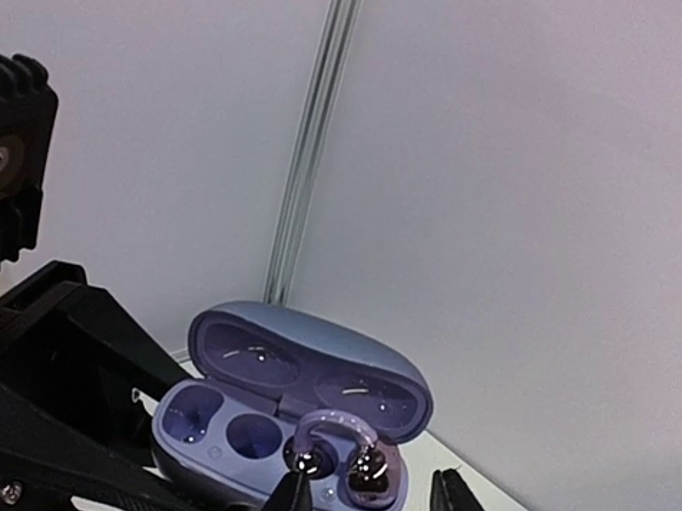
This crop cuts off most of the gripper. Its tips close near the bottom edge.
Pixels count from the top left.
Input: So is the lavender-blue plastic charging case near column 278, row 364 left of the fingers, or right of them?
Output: Left
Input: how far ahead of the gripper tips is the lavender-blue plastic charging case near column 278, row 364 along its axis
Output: About 1.1 in
